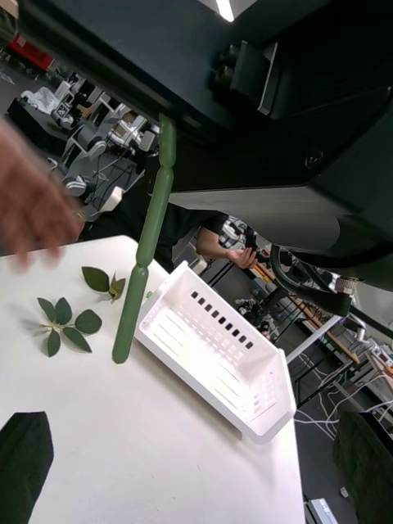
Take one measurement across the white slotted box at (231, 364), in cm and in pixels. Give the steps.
True size: about 36.5 cm
Edge pixels: (153, 293), (290, 419)
Size in pixels = sqrt((290 - 153)^2 + (419 - 293)^2) = 186 px
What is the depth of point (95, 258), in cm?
77.9
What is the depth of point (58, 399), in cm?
42.3
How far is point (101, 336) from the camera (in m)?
0.579
